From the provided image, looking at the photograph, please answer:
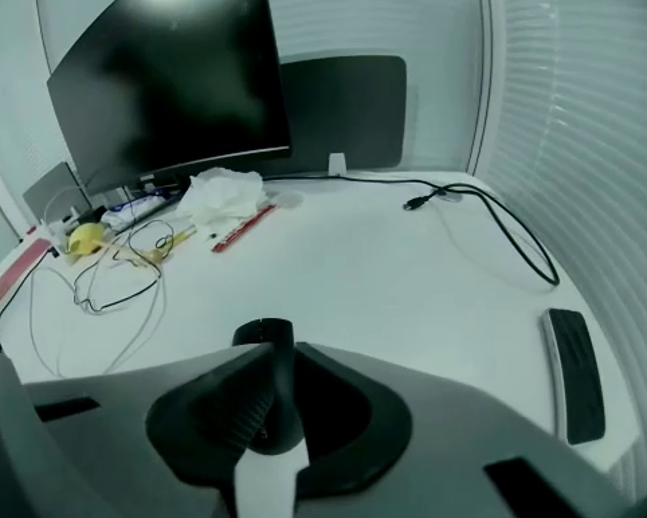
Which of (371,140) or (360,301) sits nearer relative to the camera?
(360,301)

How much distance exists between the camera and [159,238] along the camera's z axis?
12.41 inches

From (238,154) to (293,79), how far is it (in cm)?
20.6

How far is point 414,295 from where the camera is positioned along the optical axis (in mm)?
224

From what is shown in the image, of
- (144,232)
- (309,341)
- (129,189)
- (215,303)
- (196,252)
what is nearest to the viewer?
(309,341)

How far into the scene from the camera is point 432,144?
442mm

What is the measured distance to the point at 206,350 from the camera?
0.578 feet

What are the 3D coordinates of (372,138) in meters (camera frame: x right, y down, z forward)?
(0.113, -0.254, 0.397)

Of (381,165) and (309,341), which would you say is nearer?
(309,341)

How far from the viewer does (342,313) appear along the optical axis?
21.2 cm

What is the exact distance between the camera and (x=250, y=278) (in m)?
0.25

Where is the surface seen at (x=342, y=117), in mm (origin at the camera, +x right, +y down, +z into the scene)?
(50, -286, 364)

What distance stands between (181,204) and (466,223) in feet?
1.68

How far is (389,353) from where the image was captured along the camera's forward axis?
7.12 inches

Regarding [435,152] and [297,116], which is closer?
[297,116]

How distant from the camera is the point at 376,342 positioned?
0.620 feet

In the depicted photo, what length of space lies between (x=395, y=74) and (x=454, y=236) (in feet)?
1.05

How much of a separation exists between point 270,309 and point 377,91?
43.2 centimetres

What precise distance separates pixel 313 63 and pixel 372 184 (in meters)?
0.27

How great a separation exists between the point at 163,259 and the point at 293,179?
0.33 m

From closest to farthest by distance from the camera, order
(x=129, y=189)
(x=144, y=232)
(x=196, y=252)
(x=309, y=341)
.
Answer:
(x=309, y=341), (x=196, y=252), (x=144, y=232), (x=129, y=189)

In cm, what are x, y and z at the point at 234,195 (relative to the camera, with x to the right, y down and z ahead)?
(-15.6, -11.3, 32.3)

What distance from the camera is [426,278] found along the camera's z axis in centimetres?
24.0
